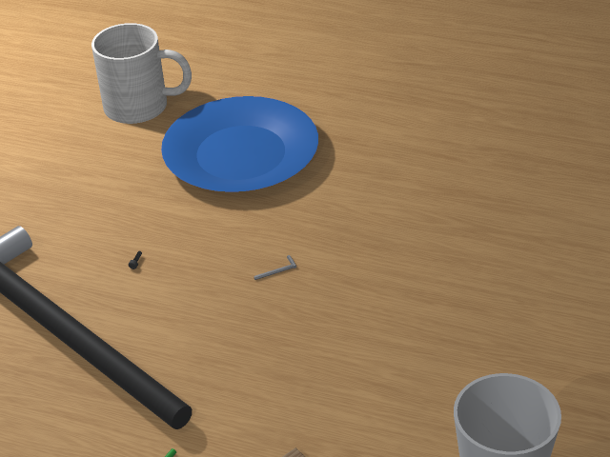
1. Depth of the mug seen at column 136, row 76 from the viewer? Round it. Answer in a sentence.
That's 5 ft.
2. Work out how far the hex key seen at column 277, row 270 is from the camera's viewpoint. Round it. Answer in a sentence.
The depth is 4 ft.
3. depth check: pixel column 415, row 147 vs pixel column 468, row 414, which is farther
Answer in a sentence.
Pixel column 415, row 147, it's more distant.
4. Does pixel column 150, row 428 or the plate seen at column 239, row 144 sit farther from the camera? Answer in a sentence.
The plate seen at column 239, row 144 is more distant.
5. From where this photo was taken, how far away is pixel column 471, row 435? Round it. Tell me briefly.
Depth: 4 ft.
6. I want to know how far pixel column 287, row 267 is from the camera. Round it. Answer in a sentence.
It's about 4 ft away.
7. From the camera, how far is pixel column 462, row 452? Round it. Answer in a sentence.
It's roughly 4 ft from the lens.
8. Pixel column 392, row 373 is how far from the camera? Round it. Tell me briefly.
Roughly 4 ft.
